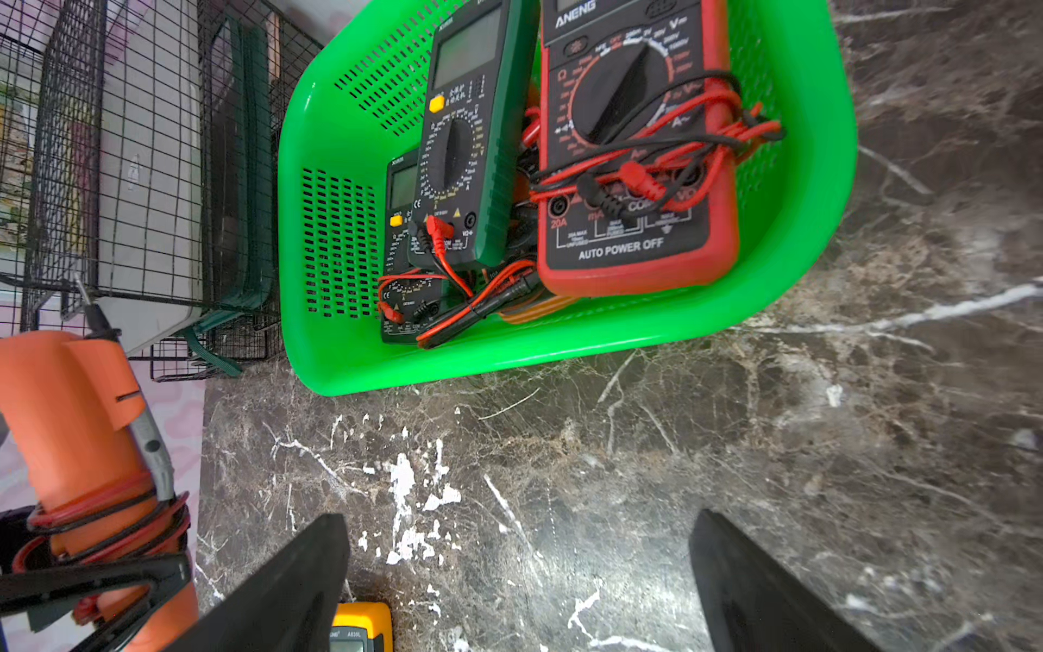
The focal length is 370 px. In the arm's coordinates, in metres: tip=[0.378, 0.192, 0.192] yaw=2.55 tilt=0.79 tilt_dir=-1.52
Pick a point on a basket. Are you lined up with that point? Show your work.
Basket: pixel (356, 105)
Going straight down, the gripper lands at: (656, 442)
Error right in the image ≈ -0.235 m
Error up in the image ≈ 0.271 m
Image right, in the arm's axes = (cos(yaw), sin(yaw)) = (cos(2.55), sin(2.55)) = (-0.830, 0.558)
Image up, in the arm's axes = (-sin(yaw), cos(yaw)) = (-0.558, -0.830)
Move = error right × image right + error up × image up = -0.235 × (-0.830, 0.558) + 0.271 × (-0.558, -0.830) = (0.044, -0.356) m
Goal = tip + move = (0.378, 0.192) + (0.044, -0.356) = (0.422, -0.164) m
Distance to move = √(0.044² + (-0.356)²) = 0.359 m
Lined up (within 0.02 m)? 0.359 ≥ 0.02, so no
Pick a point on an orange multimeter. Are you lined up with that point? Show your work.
Orange multimeter: pixel (364, 628)
Going straight down, the gripper lands at: (656, 442)
Error right in the image ≈ -0.257 m
Error up in the image ≈ -0.173 m
Image right, in the arm's axes = (cos(yaw), sin(yaw)) = (cos(2.55), sin(2.55)) = (-0.830, 0.558)
Image up, in the arm's axes = (-sin(yaw), cos(yaw)) = (-0.558, -0.830)
Move = error right × image right + error up × image up = -0.257 × (-0.830, 0.558) + (-0.173) × (-0.558, -0.830) = (0.310, 0.000) m
Goal = tip + move = (0.378, 0.192) + (0.310, 0.000) = (0.688, 0.192) m
Distance to move = √(0.310² + 0.000²) = 0.310 m
Lined up (within 0.02 m)? 0.310 ≥ 0.02, so no
